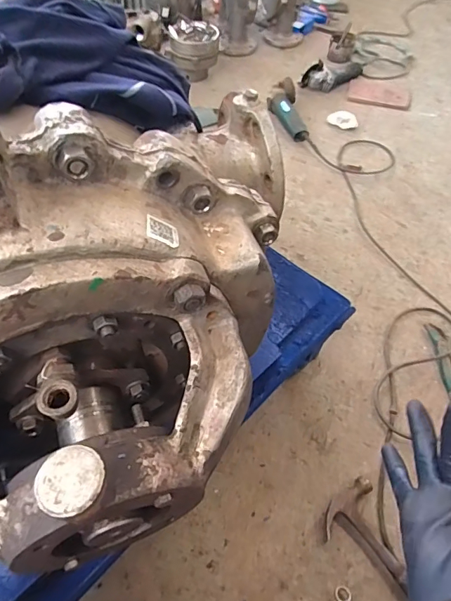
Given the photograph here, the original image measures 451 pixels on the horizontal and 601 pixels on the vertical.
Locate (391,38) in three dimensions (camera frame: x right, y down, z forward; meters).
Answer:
(0.733, -1.154, 1.891)

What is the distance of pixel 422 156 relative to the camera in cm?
142.4

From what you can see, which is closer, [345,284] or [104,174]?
[104,174]

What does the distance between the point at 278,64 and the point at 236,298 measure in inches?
64.85

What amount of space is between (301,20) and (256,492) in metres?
1.97

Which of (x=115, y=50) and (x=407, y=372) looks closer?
(x=115, y=50)

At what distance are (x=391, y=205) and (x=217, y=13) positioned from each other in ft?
4.43

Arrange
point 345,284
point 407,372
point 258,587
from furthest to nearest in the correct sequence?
point 345,284
point 407,372
point 258,587

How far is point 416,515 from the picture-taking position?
1.239 ft

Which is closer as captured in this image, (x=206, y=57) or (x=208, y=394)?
(x=208, y=394)

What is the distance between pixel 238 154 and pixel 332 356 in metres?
0.57

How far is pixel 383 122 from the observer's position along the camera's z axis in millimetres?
1543

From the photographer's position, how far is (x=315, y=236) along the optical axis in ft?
3.93

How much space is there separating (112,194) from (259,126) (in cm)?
28.6

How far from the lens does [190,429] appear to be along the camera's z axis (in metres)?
0.36

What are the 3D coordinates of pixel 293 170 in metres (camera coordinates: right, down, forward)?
(0.219, -0.413, 1.368)

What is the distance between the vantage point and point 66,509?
10.11 inches

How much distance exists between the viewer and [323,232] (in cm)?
120.5

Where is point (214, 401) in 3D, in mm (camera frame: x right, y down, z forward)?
(-10, 92, 387)

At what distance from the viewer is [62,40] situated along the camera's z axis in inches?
16.53

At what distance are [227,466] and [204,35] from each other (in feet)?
4.67

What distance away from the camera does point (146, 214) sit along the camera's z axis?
36.1 cm

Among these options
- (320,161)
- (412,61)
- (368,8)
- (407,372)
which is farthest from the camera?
(368,8)
